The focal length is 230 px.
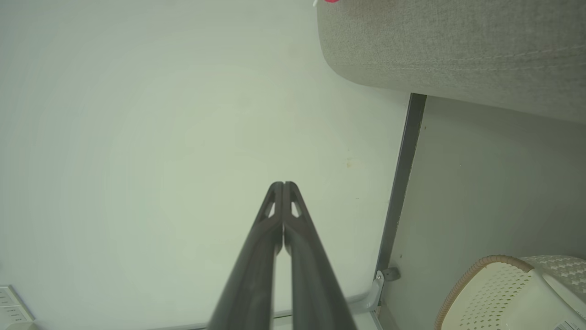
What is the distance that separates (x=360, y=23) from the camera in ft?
0.823

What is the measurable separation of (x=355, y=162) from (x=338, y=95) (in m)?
0.205

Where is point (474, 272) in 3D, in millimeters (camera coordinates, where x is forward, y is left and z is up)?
(361, -302, -148)

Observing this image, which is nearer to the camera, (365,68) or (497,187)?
(365,68)

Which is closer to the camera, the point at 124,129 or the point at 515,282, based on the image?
the point at 515,282

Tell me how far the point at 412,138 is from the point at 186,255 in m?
0.801

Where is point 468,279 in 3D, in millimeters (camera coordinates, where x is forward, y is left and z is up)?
(376, -304, -166)

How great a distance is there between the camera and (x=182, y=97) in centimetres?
51.7

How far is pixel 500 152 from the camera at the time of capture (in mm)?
446

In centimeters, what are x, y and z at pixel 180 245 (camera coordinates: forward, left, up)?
(70.4, 35.4, -19.6)

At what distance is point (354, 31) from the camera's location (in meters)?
0.270

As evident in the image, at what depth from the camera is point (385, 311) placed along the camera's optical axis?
0.951 metres

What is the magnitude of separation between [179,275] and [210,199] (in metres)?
0.325

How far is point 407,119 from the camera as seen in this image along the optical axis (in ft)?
2.100

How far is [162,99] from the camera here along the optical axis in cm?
51.0

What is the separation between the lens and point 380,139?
0.659 meters

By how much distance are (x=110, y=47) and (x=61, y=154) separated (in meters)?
0.285

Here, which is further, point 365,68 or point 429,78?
point 365,68

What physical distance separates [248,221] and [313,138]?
1.047 ft

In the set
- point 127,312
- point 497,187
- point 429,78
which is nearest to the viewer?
point 429,78

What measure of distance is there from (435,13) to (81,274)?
1.016 metres

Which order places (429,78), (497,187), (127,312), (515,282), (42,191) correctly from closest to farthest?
(429,78)
(515,282)
(497,187)
(42,191)
(127,312)

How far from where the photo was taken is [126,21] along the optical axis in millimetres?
429
